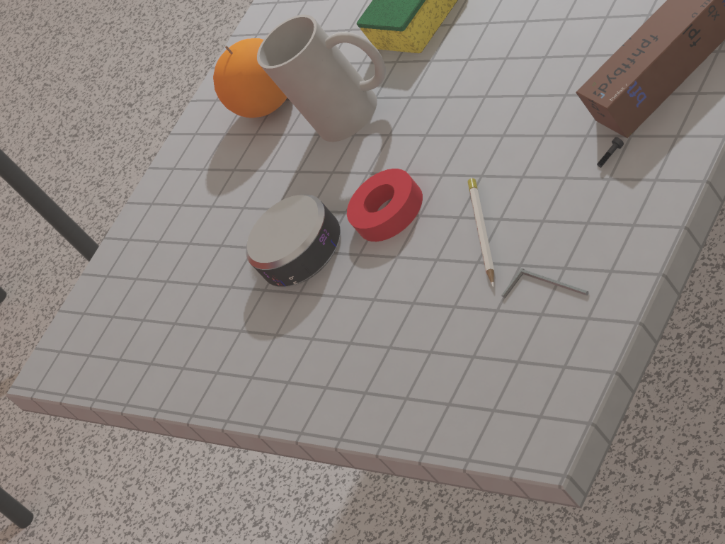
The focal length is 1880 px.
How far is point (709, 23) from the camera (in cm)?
155.1
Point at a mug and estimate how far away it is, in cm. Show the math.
Location: (321, 76)
Opposite edges: (286, 19), (370, 117)
Size in the image = sqrt((370 - 286)^2 + (117 - 19)^2) = 129 px
Real size: about 12.1 cm
Depth = focal length * real size / size in the image = 1880 * 12.1 / 129 = 176.3 cm
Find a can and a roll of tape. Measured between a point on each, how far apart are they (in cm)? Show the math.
Can: pixel (293, 240), depth: about 166.5 cm
Roll of tape: pixel (390, 214), depth: about 163.8 cm
Difference across the image: about 8.8 cm
Depth difference = 166.5 - 163.8 = 2.7 cm
Total distance = sqrt(difference across the image^2 + depth difference^2) = sqrt(8.8^2 + 2.7^2) = 9.2 cm
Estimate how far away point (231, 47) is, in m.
1.857
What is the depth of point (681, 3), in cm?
156.4
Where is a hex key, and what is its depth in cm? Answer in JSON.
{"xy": [541, 278], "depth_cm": 150.4}
